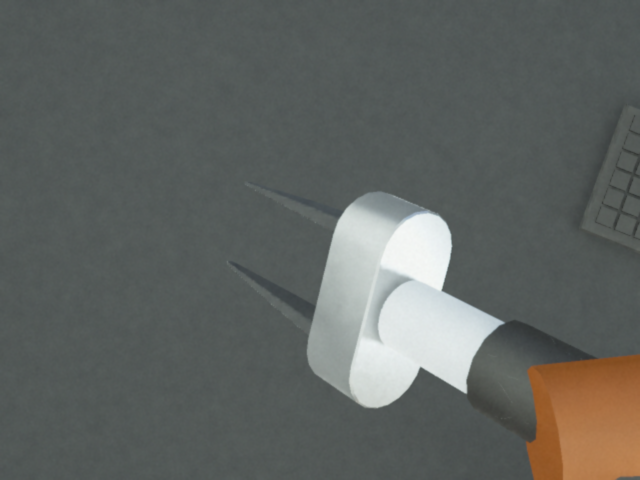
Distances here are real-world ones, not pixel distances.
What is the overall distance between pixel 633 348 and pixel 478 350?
0.465 m

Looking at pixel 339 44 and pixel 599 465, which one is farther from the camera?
pixel 339 44

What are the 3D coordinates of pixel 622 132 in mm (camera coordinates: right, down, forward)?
(287, -102, 857)

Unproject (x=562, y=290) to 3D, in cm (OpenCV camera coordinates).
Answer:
(22.9, 4.8, 85.0)

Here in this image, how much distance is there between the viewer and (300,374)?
0.840 m

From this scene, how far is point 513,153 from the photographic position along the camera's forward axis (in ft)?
2.849

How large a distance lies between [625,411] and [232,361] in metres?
0.514

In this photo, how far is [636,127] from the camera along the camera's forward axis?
0.854 meters

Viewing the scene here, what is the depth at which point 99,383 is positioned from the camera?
0.838 meters

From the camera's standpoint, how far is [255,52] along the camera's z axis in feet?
2.893

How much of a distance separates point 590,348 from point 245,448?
33.4 cm

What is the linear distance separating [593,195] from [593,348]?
0.471ft

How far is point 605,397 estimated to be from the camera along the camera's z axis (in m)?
0.376

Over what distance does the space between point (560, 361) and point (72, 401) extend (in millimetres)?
552

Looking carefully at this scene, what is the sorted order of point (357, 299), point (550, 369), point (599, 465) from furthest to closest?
1. point (357, 299)
2. point (550, 369)
3. point (599, 465)

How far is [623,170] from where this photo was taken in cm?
85.2

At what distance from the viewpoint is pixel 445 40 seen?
0.884m

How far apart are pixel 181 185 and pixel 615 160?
0.413 meters

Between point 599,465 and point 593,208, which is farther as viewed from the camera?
point 593,208

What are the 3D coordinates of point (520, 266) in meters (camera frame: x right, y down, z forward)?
(0.190, 0.025, 0.853)

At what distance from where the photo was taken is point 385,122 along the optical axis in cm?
87.2

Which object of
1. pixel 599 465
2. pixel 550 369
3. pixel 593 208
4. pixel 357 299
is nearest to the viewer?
pixel 599 465
